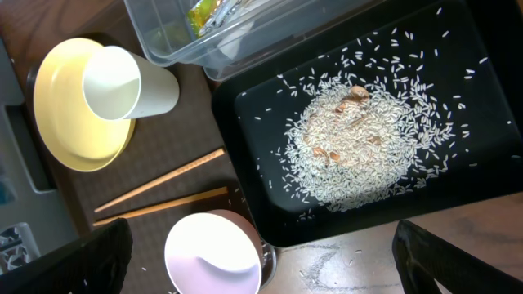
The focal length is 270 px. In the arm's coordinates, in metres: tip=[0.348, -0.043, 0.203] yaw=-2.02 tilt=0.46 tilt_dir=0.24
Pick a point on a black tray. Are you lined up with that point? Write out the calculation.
Black tray: at (484, 25)
Going straight down, the gripper lands at: (317, 162)
Offset right in the picture ≈ 0.144 m
Offset up in the picture ≈ 0.130 m
Picture right, in the arm's axes = (cos(yaw), sin(yaw)) = (cos(-2.02), sin(-2.02)) = (-0.434, -0.901)
Picture up, in the arm's axes = (-sin(yaw), cos(yaw)) = (0.901, -0.434)
Move = offset right × picture right + offset up × picture up = 0.144 × (-0.434, -0.901) + 0.130 × (0.901, -0.434) = (0.055, -0.186) m
Goal = tip + move = (0.348, -0.043) + (0.055, -0.186) = (0.403, -0.229) m
Length of the move = √(0.055² + (-0.186)²) = 0.194 m
Lined up (within 0.02 m)? 0.194 ≥ 0.02, so no
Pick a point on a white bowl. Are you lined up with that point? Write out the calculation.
White bowl: at (213, 244)
Going straight down, the gripper lands at: (317, 162)
Offset right in the picture ≈ -0.128 m
Offset up in the picture ≈ -0.112 m
Picture right, in the arm's axes = (cos(yaw), sin(yaw)) = (cos(-2.02), sin(-2.02)) = (-0.434, -0.901)
Picture up, in the arm's axes = (-sin(yaw), cos(yaw)) = (0.901, -0.434)
Move = offset right × picture right + offset up × picture up = -0.128 × (-0.434, -0.901) + (-0.112) × (0.901, -0.434) = (-0.045, 0.164) m
Goal = tip + move = (0.348, -0.043) + (-0.045, 0.164) = (0.303, 0.121) m
Length of the move = √((-0.045)² + 0.164²) = 0.170 m
Lined up (within 0.02 m)? 0.170 ≥ 0.02, so no
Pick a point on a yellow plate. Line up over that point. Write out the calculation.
Yellow plate: at (86, 140)
Going straight down, the gripper lands at: (317, 162)
Offset right in the picture ≈ -0.337 m
Offset up in the picture ≈ 0.020 m
Picture right, in the arm's axes = (cos(yaw), sin(yaw)) = (cos(-2.02), sin(-2.02)) = (-0.434, -0.901)
Picture up, in the arm's axes = (-sin(yaw), cos(yaw)) = (0.901, -0.434)
Move = offset right × picture right + offset up × picture up = -0.337 × (-0.434, -0.901) + 0.020 × (0.901, -0.434) = (0.164, 0.295) m
Goal = tip + move = (0.348, -0.043) + (0.164, 0.295) = (0.512, 0.252) m
Length of the move = √(0.164² + 0.295²) = 0.338 m
Lined up already (within 0.02 m)? 0.338 ≥ 0.02, so no
